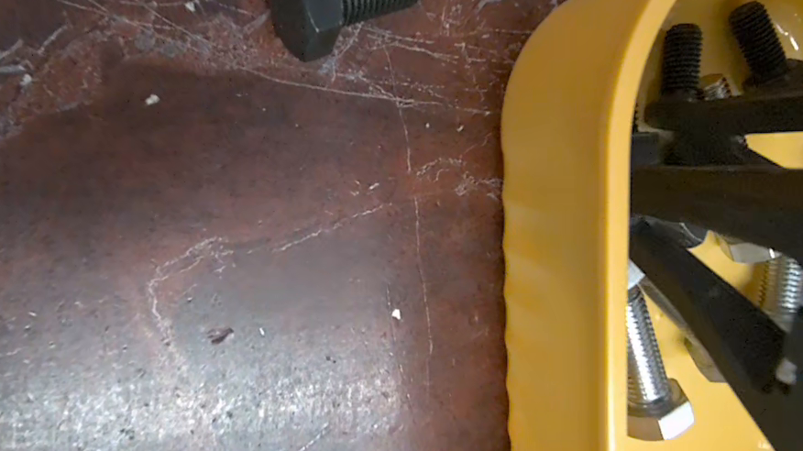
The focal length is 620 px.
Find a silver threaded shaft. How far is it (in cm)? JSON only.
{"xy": [650, 387], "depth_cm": 21.6}
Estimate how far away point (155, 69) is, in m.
0.165
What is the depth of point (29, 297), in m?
0.163
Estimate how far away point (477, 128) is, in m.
0.200
